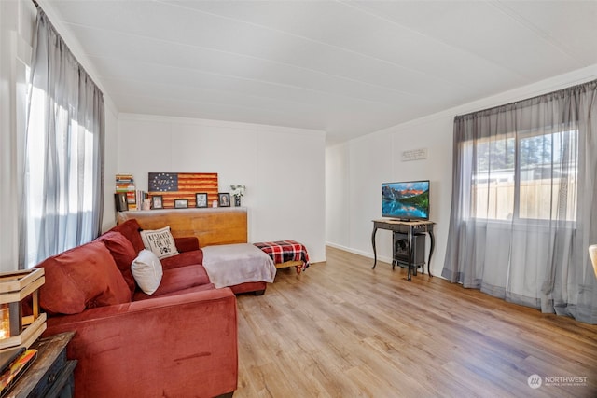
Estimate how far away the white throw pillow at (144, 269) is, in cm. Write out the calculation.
Edges: (147, 249), (147, 294)
Physical size ≈ 36.6 cm
Size in the image = 294 - 249 = 45 px
Focal length ≈ 260 px
Depth = focal length × physical size / size in the image = 260 × 36.6 / 45 = 211.5 cm
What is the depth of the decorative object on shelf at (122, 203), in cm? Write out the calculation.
Edges: (120, 192), (122, 211)
Physical size ≈ 26.4 cm
Size in the image = √((122 - 120)² + (211 - 192)²) = 19 px
Depth = focal length × physical size / size in the image = 260 × 26.4 / 19 = 361.3 cm
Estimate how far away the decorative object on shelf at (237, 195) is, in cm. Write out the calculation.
Edges: (238, 184), (238, 207)
Physical size ≈ 38.7 cm
Size in the image = 207 - 184 = 23 px
Depth = focal length × physical size / size in the image = 260 × 38.7 / 23 = 437.5 cm
